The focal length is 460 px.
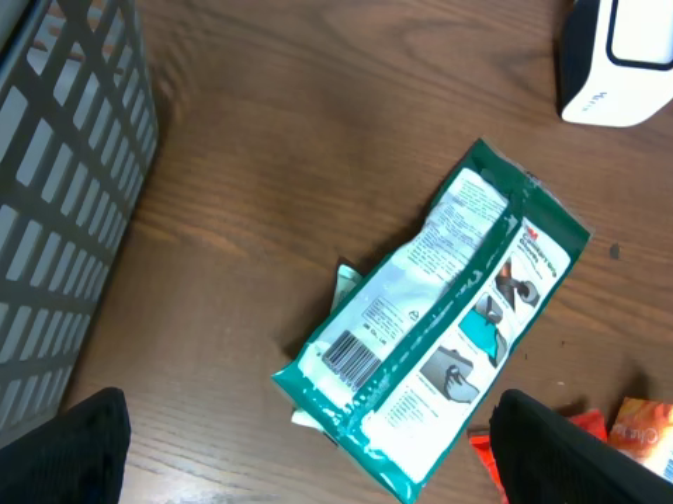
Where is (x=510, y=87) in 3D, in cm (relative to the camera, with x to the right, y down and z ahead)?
(17.3, -16.4, 46.6)

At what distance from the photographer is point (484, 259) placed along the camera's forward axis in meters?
0.383

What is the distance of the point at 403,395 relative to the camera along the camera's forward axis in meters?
0.345

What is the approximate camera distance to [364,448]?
0.334 metres

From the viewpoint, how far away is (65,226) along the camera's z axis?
21.7 centimetres

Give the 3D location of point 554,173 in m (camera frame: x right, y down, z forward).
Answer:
(0.210, -0.076, 0.455)

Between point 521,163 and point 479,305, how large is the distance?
164 millimetres

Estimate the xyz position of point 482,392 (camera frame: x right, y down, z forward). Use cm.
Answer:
(11.4, 11.0, 36.4)

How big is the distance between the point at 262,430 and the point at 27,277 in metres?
0.228

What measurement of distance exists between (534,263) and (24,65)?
0.381 m

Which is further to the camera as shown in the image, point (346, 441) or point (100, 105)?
point (346, 441)

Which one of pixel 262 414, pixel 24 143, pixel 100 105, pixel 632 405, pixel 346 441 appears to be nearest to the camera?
pixel 24 143

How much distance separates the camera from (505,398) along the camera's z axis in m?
0.093

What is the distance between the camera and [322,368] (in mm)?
336

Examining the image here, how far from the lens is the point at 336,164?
417 millimetres

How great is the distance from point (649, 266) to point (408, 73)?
0.296 meters

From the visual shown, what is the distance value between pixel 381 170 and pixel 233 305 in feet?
0.591

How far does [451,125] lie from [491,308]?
18.2 centimetres

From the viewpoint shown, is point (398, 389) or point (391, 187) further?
point (391, 187)

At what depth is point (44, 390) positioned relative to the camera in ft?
0.859

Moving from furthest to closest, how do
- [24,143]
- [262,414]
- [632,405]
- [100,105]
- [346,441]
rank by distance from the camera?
[632,405]
[262,414]
[346,441]
[100,105]
[24,143]

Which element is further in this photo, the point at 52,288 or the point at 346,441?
the point at 346,441

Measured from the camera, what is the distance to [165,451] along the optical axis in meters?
0.346
